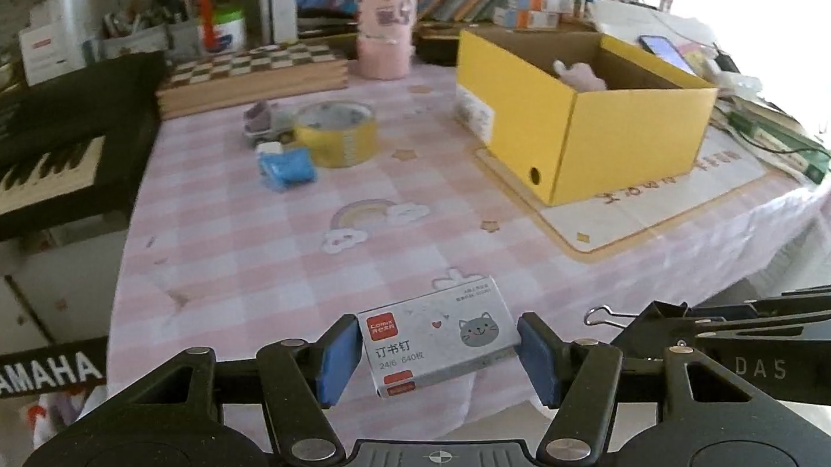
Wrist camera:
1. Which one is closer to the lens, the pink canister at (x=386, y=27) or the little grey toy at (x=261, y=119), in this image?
The little grey toy is closer.
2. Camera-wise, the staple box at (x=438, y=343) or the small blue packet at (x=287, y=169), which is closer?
The staple box is the nearer one.
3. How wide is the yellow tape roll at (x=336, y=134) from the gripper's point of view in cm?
About 8.8 centimeters.
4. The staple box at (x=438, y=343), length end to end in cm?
Approximately 5.1 centimeters.
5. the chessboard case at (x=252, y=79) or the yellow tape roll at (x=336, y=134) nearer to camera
The yellow tape roll is closer.
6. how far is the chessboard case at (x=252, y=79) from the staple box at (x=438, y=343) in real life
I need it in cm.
The distance is about 54.2 centimeters.
